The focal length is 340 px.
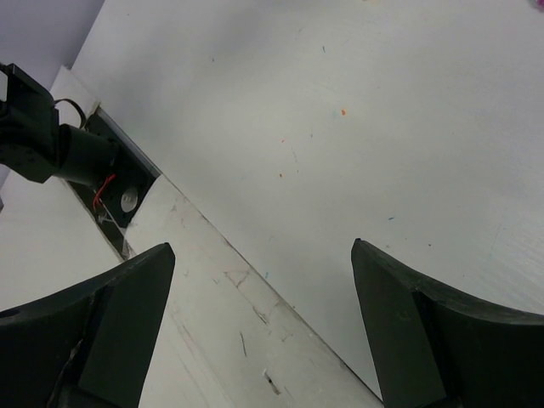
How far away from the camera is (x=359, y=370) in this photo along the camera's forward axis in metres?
0.211

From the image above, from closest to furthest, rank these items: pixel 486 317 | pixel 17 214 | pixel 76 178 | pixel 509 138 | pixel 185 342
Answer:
pixel 486 317 < pixel 509 138 < pixel 185 342 < pixel 76 178 < pixel 17 214

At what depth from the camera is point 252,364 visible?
25.5cm

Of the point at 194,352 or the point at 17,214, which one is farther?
the point at 17,214

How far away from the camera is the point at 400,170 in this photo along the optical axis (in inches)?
8.81

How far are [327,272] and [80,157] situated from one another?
0.301m

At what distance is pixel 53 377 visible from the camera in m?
0.069

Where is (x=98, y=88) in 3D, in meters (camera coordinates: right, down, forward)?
(-0.258, -0.173, 0.489)

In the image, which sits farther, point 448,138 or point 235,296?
point 235,296

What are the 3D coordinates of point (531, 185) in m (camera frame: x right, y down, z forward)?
(0.142, -0.012, 0.183)

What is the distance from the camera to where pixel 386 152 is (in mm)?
231

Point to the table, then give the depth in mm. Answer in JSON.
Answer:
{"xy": [382, 127], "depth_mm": 237}

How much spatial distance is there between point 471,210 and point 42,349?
8.26 inches

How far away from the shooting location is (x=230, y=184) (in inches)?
12.01

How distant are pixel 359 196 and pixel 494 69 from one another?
4.44 inches

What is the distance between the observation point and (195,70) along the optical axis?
368mm

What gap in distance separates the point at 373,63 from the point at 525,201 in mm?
141

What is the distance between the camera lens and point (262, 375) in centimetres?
24.9
